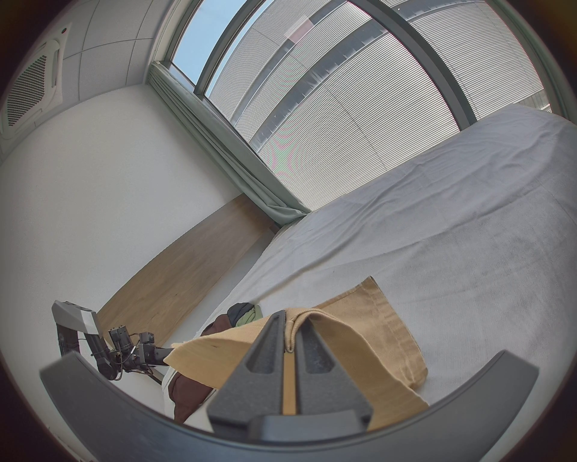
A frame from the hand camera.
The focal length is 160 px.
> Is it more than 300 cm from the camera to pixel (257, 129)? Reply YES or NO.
NO.
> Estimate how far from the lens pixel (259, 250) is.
127.1 cm.
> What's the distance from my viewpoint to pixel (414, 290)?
21.8 cm.
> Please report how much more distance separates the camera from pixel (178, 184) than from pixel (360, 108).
30.8 cm.
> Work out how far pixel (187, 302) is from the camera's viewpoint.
78.2 cm.
